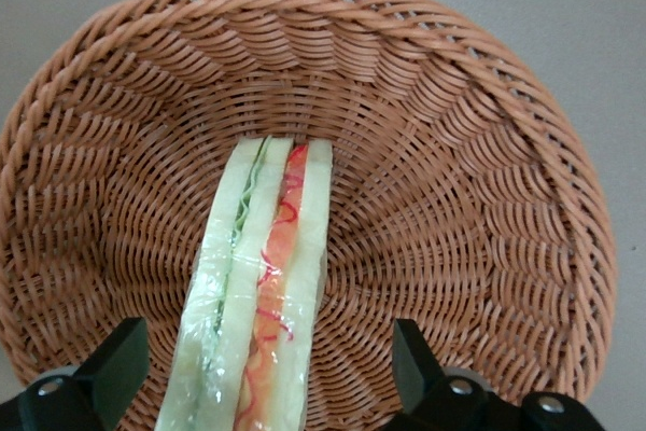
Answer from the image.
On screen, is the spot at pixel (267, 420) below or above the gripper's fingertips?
below
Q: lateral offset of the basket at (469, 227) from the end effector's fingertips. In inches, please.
right 4.0 inches
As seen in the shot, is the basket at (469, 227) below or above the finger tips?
above
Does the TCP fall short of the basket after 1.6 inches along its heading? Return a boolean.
true
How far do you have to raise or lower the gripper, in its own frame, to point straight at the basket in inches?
up 0.9 inches
